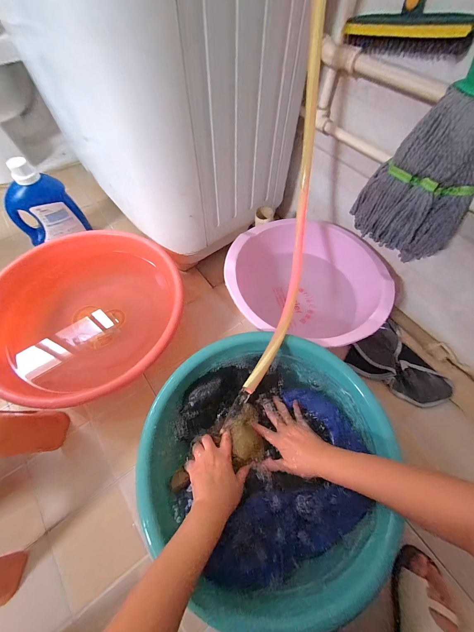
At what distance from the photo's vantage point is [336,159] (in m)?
0.644

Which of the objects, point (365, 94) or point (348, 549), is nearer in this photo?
point (348, 549)

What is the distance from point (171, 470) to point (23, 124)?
1344mm

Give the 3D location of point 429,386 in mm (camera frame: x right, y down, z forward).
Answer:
(504, 186, 646)

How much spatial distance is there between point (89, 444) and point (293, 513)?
475mm

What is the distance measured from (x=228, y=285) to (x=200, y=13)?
1.408 ft

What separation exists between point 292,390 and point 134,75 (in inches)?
25.31

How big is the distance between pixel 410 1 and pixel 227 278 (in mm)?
541

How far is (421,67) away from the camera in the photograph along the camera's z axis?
42.2cm

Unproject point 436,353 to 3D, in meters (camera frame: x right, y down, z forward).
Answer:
(0.552, 0.105, 0.683)

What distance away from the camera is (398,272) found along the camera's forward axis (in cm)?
67.2

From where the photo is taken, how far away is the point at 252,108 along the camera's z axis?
49.3 centimetres

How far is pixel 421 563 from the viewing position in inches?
18.75

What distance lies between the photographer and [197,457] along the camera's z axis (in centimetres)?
44.0

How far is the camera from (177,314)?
0.579 m

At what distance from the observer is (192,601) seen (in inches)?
12.67

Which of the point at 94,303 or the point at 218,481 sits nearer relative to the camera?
the point at 218,481

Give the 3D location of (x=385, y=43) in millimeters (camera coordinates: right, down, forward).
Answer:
(265, -485, 439)

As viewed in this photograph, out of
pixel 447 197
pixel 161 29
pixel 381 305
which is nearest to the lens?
pixel 161 29

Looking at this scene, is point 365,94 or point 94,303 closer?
point 365,94

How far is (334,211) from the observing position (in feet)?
2.378

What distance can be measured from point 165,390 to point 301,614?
374mm

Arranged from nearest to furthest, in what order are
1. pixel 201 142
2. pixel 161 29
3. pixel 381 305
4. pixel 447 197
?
pixel 161 29
pixel 447 197
pixel 201 142
pixel 381 305
